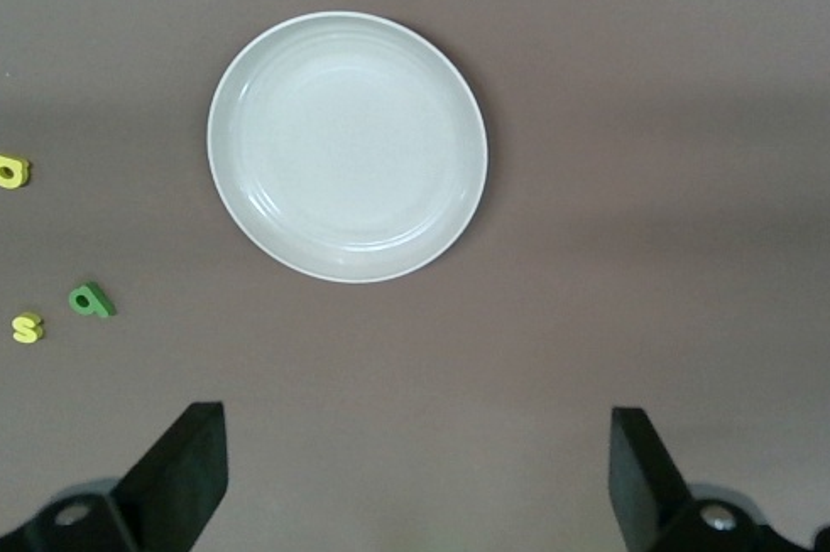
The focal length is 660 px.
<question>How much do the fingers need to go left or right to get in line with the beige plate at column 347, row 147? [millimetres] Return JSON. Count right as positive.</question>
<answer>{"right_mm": -74}</answer>
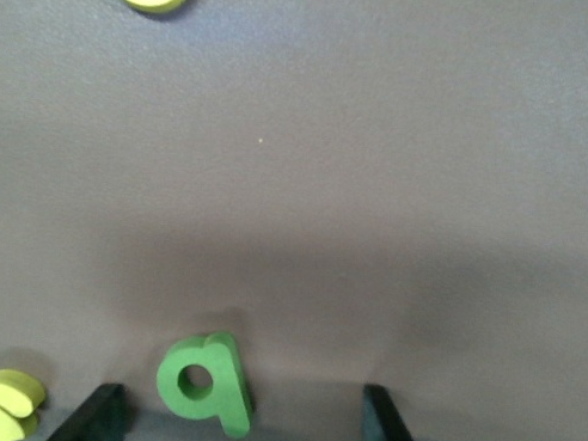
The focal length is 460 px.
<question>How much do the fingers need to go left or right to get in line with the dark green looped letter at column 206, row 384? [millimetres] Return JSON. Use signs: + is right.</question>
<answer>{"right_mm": -11}</answer>
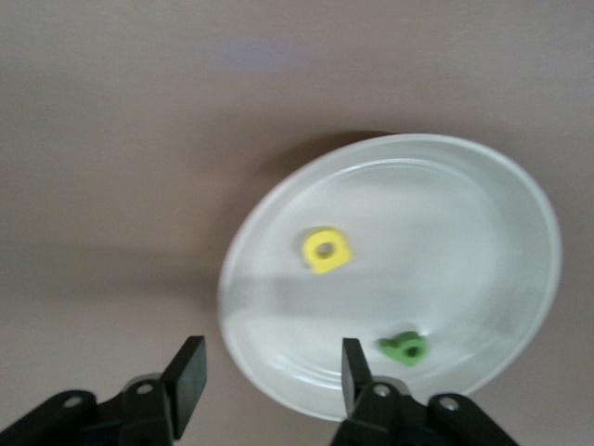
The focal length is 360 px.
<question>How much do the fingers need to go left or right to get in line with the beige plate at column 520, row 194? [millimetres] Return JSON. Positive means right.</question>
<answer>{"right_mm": 131}</answer>
